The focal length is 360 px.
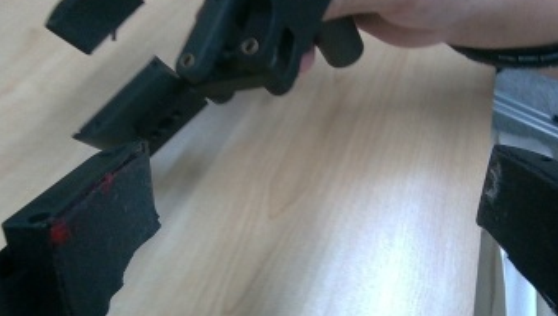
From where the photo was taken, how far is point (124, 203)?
2.90 inches

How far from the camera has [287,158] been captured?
0.239 metres

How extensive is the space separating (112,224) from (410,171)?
0.217 metres

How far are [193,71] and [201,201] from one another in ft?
0.411

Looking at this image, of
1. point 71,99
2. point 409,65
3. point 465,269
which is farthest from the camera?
point 409,65

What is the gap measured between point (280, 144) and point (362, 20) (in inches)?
3.93

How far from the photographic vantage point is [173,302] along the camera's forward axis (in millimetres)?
184

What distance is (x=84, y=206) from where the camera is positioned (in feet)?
0.201

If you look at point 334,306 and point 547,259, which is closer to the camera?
point 547,259

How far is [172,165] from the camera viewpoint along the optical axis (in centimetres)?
22.5

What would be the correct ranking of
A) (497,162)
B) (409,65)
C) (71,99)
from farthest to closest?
(409,65) → (71,99) → (497,162)

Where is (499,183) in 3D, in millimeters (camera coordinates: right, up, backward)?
(56, -6, -89)

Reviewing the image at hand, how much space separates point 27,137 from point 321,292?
0.200 meters

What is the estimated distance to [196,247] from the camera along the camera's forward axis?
200 mm

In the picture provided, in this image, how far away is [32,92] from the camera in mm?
239

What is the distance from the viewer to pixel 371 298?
0.199 metres

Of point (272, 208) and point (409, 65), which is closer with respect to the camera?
point (272, 208)

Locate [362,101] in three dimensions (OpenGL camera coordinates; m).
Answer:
(0.066, 0.045, -0.278)

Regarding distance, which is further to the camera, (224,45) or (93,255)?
(224,45)

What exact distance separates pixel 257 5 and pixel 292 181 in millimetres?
145

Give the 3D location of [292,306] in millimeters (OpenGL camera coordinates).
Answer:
(7, -78, -191)

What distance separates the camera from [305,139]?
0.250 meters
